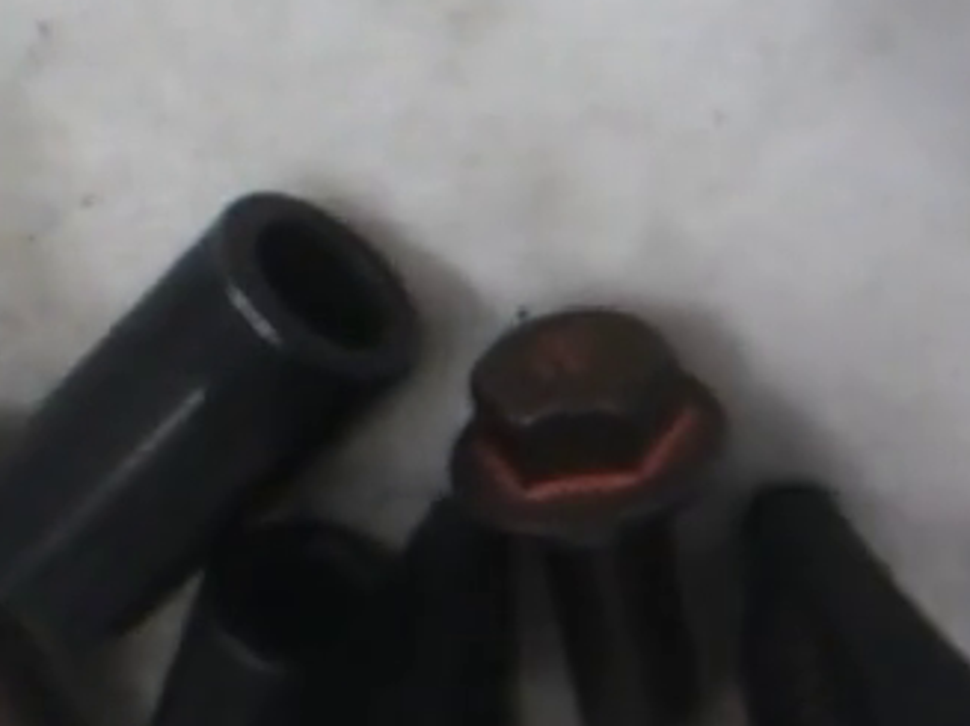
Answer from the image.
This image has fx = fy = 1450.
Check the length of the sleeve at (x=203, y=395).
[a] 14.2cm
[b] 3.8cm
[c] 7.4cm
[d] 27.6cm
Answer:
[b]
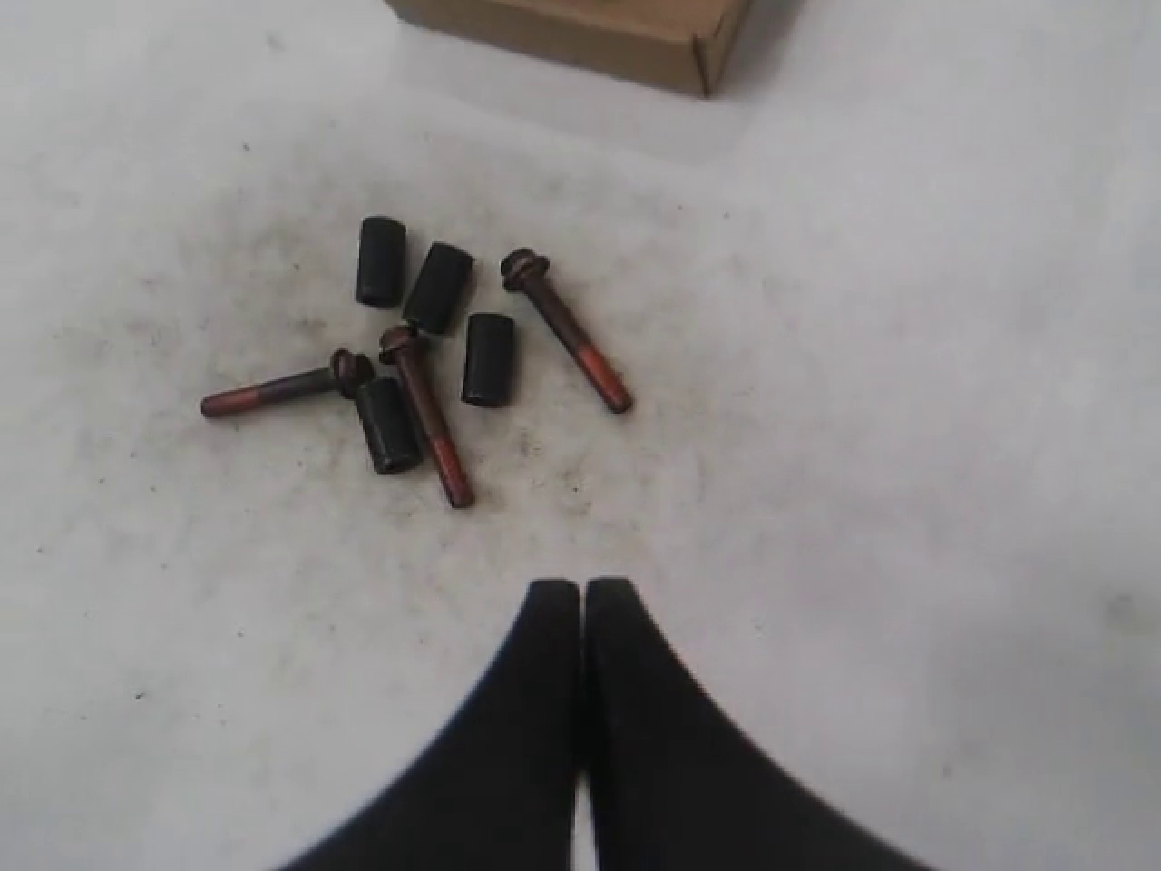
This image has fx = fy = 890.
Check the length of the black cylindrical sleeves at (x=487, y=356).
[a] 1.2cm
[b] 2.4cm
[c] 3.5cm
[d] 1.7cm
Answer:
[c]
